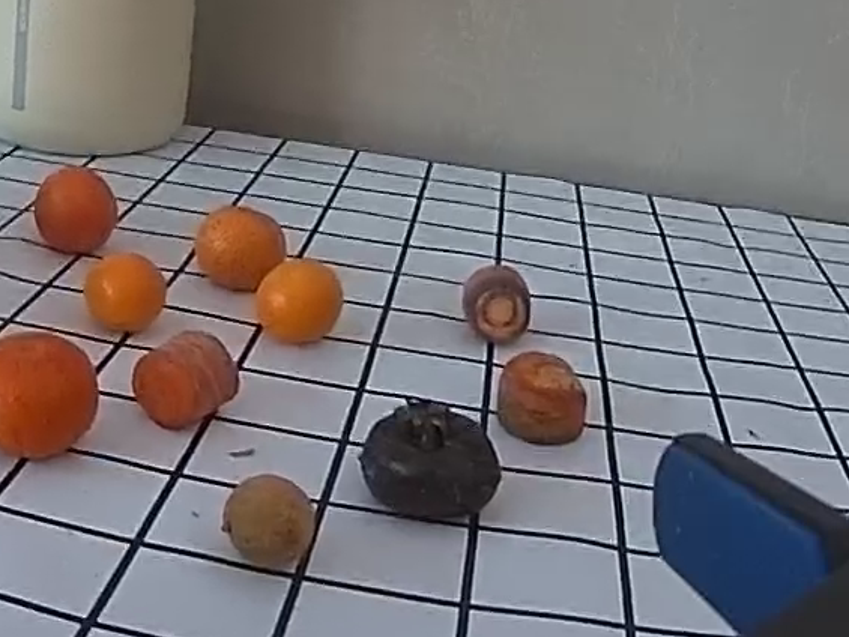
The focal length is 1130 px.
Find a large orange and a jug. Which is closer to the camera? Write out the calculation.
Large orange: pixel (26, 386), depth ≈ 33.6 cm
Jug: pixel (84, 14), depth ≈ 63.4 cm
Comparison: 33.6 < 63.4
Answer: large orange
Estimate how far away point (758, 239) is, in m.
0.643
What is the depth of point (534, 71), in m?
0.733
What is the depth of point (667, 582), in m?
0.312
